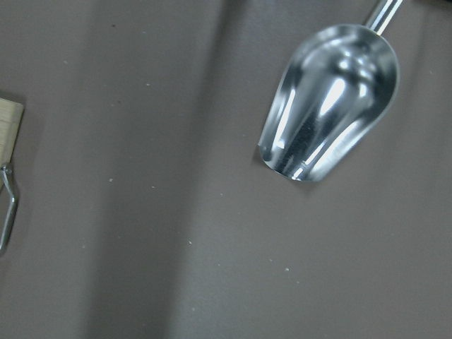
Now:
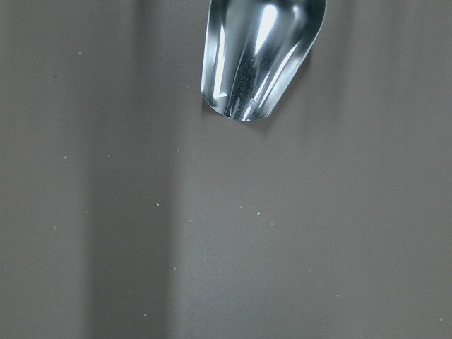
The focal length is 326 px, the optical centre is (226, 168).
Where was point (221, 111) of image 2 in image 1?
[272, 166]
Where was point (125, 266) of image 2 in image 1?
[145, 299]
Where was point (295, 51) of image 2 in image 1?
[355, 127]
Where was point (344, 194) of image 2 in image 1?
[374, 267]
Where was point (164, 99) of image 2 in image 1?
[219, 143]
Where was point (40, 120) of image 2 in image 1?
[95, 139]
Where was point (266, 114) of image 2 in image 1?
[316, 178]
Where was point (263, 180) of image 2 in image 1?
[299, 239]
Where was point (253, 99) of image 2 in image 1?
[306, 160]
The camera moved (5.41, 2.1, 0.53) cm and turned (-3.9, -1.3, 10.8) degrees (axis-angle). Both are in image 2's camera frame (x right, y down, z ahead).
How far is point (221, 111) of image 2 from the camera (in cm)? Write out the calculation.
Same point in image 1: (272, 166)
Lens distortion: small
With the camera's turn undone = (272, 166) rotated by (3.9, 1.3, -10.8) degrees = (276, 134)
Parallax in x = 276 - 221 = 55 px
Pixels from centre = 276 - 226 = 50 px
Depth = (focal length * move right - pixels from centre * move ahead) / parallax = (326 * 5.41 - 50 * 0.53) / 55 = (1763.66 - 26.5) / 55 = 1737.16 / 55 = 31.6 cm
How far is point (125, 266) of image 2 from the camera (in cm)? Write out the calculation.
Same point in image 1: (145, 299)
Lens distortion: small
With the camera's turn undone = (145, 299) rotated by (3.9, 1.3, -10.8) degrees = (178, 285)
Parallax in x = 178 - 125 = 53 px
Pixels from centre = 178 - 226 = -48 px
Depth = (focal length * move right - pixels from centre * move ahead) / parallax = (326 * 5.41 - (-48) * 0.53) / 53 = (1763.66 - (-25.44)) / 53 = 1789.1 / 53 = 33.8 cm
